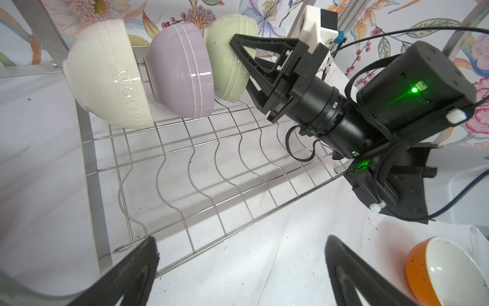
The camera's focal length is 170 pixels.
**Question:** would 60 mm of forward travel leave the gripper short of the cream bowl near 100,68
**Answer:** Yes

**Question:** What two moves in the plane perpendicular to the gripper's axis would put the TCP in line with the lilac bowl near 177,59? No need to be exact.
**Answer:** Left by 7 cm, then up by 9 cm

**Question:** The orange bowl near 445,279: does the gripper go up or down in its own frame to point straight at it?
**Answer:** Down

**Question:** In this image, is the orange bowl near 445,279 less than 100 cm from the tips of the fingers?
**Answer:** Yes

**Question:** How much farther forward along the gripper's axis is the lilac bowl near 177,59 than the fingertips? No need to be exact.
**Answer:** 15 cm

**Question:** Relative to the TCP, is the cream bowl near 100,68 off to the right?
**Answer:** No

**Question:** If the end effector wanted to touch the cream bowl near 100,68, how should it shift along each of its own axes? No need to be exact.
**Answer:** Left by 13 cm, then up by 8 cm, then forward by 11 cm

